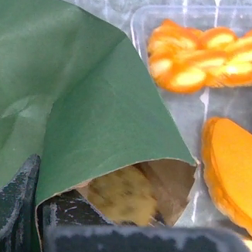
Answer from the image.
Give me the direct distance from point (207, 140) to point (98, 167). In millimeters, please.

256

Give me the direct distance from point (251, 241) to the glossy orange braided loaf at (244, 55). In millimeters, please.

179

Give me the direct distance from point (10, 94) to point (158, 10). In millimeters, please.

205

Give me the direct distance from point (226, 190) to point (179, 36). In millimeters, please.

152

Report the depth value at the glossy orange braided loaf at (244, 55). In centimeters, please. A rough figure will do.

37

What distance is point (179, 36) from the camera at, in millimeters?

343

